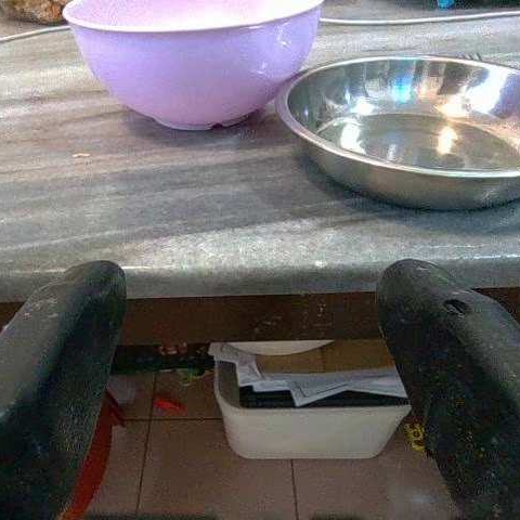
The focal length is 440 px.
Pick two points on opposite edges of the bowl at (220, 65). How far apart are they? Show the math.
Actual size ≈ 11.4 cm
Endpoints: (88, 65), (301, 65)
Size in pixels = 301 - 88 = 213 px
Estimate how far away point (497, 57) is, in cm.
33.0
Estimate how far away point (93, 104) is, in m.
0.301
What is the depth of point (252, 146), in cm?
24.1
